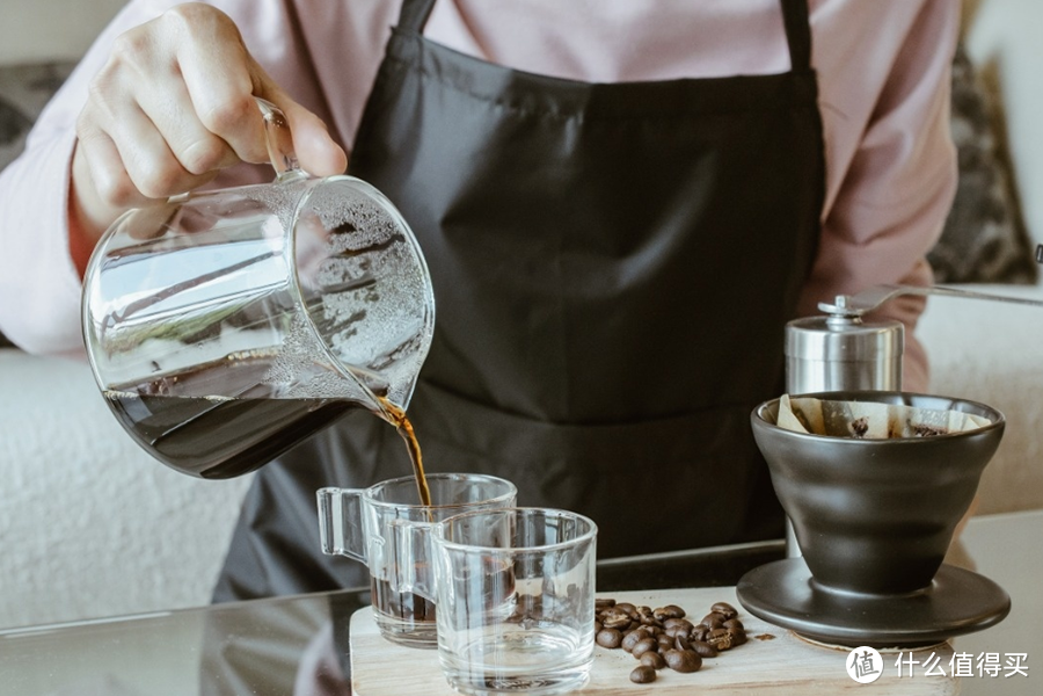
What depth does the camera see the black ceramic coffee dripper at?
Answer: 770 mm
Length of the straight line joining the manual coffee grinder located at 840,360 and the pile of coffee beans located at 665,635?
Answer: 156 mm
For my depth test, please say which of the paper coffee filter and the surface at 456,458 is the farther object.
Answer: The surface at 456,458
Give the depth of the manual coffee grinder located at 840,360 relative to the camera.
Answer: 871 mm
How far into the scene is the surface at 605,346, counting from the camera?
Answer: 1072 mm
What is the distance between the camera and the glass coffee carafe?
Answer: 790 mm
